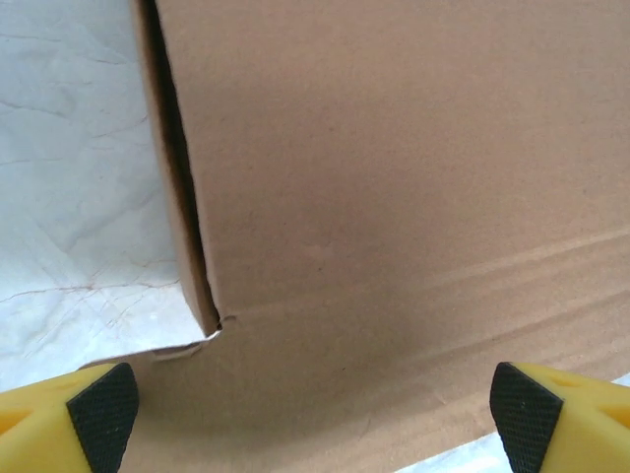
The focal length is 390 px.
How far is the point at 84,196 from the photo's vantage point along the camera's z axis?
0.491ft

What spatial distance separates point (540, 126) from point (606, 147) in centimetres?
5.1

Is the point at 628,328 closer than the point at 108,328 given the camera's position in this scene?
No

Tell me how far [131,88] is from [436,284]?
0.533 feet

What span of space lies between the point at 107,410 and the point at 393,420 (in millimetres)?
149

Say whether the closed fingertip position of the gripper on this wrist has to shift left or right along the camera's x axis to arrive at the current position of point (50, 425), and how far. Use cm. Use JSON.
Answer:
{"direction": "left", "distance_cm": 4.4}

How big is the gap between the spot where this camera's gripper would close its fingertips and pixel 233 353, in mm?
78

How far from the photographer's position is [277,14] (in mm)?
160

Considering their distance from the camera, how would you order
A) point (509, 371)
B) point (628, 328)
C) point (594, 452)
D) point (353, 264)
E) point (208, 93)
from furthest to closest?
point (628, 328)
point (353, 264)
point (208, 93)
point (509, 371)
point (594, 452)

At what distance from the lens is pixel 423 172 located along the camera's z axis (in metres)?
0.19

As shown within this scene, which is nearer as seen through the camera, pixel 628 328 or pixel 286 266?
pixel 286 266

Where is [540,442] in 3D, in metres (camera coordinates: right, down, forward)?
(0.045, 0.040, 0.075)

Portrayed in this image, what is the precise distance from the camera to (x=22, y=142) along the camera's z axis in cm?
14.1

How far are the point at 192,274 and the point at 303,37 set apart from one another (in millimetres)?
111

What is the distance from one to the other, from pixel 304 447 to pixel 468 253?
4.85 inches

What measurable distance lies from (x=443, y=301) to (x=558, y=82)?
5.34 inches

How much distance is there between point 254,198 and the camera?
6.38 inches

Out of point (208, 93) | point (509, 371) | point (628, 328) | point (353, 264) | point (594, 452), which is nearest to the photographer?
point (594, 452)

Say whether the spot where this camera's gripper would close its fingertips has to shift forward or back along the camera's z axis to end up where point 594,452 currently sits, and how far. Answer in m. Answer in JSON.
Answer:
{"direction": "back", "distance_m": 0.032}

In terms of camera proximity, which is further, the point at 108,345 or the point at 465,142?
the point at 465,142

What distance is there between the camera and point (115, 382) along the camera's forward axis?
0.08 m

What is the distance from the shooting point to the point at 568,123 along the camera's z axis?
0.21 m

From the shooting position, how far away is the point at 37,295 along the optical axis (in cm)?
14.8

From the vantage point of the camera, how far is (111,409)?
0.08 metres

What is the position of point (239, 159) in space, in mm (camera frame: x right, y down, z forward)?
(-29, -32, 159)

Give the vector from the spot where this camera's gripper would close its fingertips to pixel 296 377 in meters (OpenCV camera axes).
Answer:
(-0.006, 0.027, 0.080)

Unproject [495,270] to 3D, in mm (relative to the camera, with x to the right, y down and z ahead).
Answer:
(99, 17, 204)
